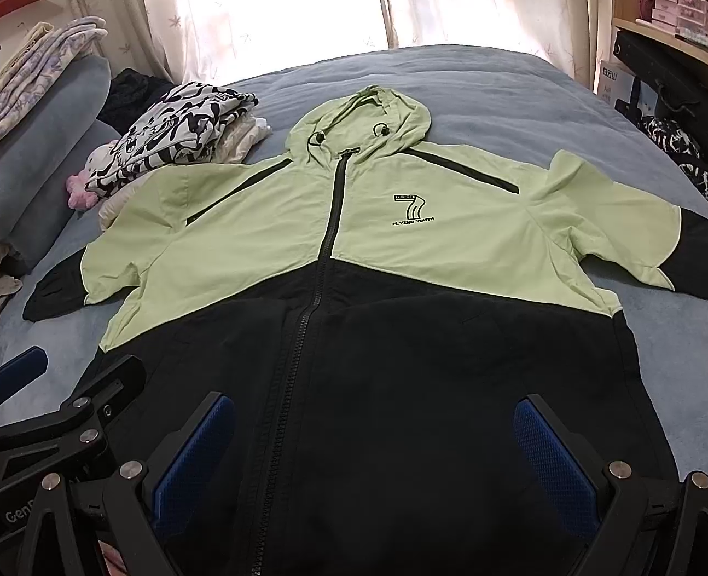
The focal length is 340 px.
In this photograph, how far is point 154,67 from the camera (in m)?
1.24

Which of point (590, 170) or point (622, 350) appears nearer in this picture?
point (622, 350)

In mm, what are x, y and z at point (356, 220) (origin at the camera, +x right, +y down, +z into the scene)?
(3, -88, 435)

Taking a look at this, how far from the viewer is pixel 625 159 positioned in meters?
0.49

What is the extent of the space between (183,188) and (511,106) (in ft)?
2.48

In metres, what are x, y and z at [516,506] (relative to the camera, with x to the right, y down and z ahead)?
(0.105, 0.141, 0.166)

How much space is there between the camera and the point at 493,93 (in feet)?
2.47

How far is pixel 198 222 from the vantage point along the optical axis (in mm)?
499

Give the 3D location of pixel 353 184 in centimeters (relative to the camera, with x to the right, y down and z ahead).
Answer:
(-0.2, -15.7, 49.3)

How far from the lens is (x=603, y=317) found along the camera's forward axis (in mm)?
235

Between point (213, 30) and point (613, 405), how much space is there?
2.17 metres

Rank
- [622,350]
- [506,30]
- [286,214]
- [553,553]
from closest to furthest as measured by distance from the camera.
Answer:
[553,553] < [622,350] < [286,214] < [506,30]

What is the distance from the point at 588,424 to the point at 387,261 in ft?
0.85

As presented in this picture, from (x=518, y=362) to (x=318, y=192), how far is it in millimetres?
377

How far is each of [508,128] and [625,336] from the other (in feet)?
1.76

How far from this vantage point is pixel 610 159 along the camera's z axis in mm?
492

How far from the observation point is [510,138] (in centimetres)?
56.8

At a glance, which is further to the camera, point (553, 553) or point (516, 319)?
point (516, 319)

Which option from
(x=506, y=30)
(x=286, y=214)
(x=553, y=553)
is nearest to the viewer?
(x=553, y=553)

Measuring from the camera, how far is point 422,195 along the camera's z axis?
0.45 metres

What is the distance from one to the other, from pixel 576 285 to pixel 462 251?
0.13 m

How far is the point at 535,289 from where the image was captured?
0.30 meters
